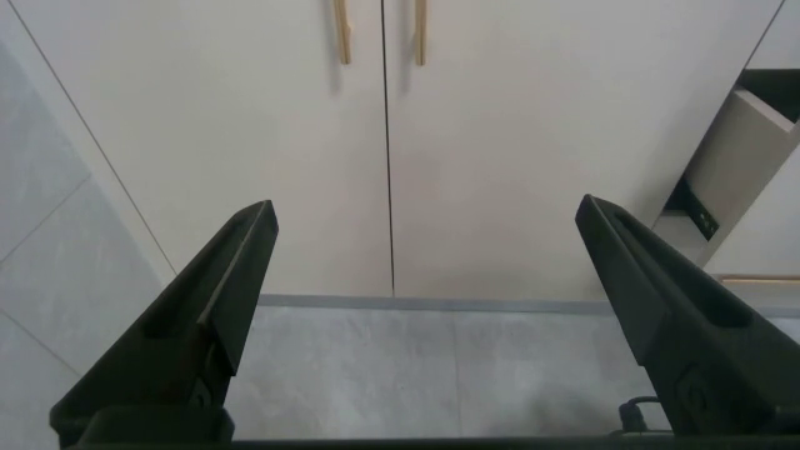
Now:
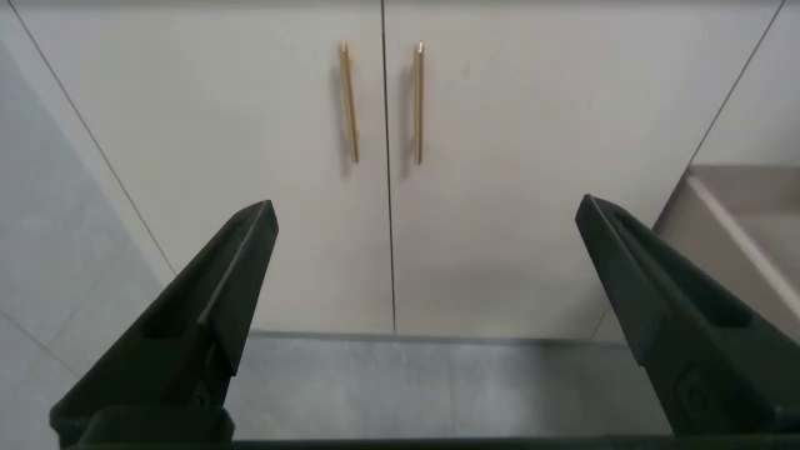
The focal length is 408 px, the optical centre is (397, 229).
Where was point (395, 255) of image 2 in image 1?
[394, 200]
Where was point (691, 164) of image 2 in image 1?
[743, 75]
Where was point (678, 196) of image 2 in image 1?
[719, 122]
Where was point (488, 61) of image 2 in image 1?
out of view
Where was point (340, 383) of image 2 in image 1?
[333, 353]
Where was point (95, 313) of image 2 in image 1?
[46, 259]
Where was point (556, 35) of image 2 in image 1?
out of view
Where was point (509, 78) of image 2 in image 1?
out of view
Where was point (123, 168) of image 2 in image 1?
[75, 86]
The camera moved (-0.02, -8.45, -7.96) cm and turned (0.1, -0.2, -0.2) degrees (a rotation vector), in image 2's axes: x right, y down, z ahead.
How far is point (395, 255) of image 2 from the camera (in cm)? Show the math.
In image 1: (394, 200)
Lens distortion: small
Without the rotation = (394, 200) rotated by (-0.1, 0.2, 0.2) degrees = (396, 201)
Parallax in y = 201 − 255 = -54 px
Pixels from centre = 201 − 229 = -28 px
Depth = (focal length × move down − pixels from centre × move ahead) ÷ parallax = (408 × (-8.45) − (-28) × (-7.96)) ÷ (-54) = (-3447.6 − 222.88) ÷ (-54) = -3670.48 ÷ (-54) = 68.0 cm
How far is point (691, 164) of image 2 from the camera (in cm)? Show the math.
In image 1: (743, 75)
Lens distortion: small
Without the rotation = (743, 75) rotated by (-0.1, 0.2, 0.2) degrees = (746, 77)
Parallax in y = 77 − 164 = -87 px
Pixels from centre = 77 − 229 = -152 px
Depth = (focal length × move down − pixels from centre × move ahead) ÷ parallax = (408 × (-8.45) − (-152) × (-7.96)) ÷ (-87) = (-3447.6 − 1209.92) ÷ (-87) = -4657.52 ÷ (-87) = 53.5 cm
